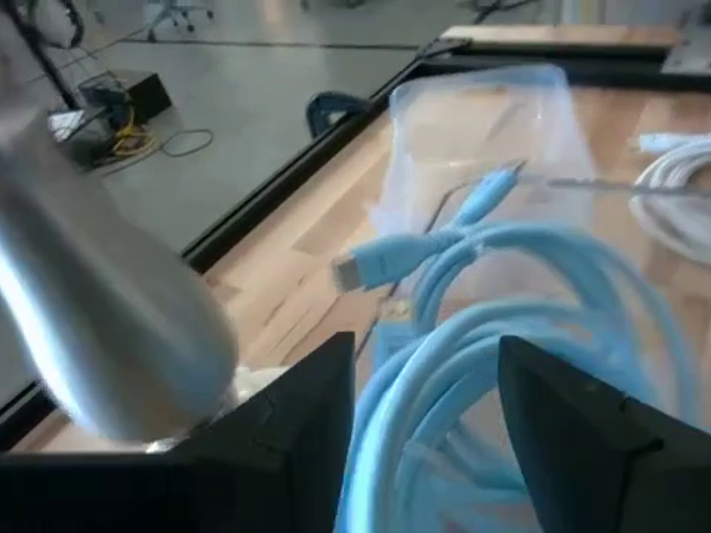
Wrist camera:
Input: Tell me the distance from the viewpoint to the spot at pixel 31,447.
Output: 322 mm from the camera.
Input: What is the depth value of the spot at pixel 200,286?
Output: That's 170 mm.
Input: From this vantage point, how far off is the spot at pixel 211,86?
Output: Around 3450 mm.
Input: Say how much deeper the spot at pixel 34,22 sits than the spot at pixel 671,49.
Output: By about 2309 mm.
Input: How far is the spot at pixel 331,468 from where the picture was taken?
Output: Estimated at 82 mm.
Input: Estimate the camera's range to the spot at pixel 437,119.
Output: 516 mm.
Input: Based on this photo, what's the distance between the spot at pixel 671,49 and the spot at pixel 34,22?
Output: Roughly 3368 mm.
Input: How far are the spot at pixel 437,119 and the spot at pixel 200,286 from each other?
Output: About 410 mm, straight-line.
